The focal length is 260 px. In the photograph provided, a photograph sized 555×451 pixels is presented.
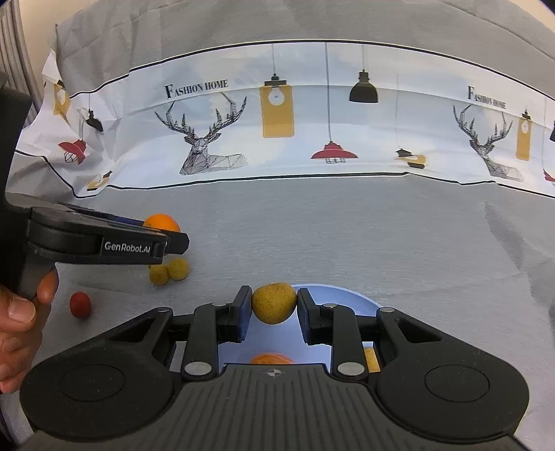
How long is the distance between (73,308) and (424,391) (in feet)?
1.14

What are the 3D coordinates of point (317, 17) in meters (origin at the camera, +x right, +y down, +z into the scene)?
(0.077, -0.386, 0.345)

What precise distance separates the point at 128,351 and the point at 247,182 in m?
0.36

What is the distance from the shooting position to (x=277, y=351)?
226mm

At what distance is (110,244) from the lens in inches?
4.32

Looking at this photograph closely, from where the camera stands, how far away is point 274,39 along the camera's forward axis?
14.91 inches

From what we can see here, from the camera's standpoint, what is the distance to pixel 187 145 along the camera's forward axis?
0.49 m

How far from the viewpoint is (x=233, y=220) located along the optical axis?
0.35 m

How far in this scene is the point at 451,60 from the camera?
0.34 m

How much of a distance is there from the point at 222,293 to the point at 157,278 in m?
0.08

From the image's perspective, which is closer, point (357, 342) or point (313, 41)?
point (357, 342)

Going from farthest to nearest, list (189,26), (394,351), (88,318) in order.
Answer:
(189,26), (88,318), (394,351)

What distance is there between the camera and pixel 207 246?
324 mm

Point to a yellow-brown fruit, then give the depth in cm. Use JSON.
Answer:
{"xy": [274, 303], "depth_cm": 13.0}

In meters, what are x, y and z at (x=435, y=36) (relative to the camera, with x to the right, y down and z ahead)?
(0.313, -0.378, 0.321)

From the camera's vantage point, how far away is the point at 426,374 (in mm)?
49

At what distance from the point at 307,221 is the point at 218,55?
35.3 cm

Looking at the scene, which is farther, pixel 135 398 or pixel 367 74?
pixel 367 74

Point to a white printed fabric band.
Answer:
[312, 118]
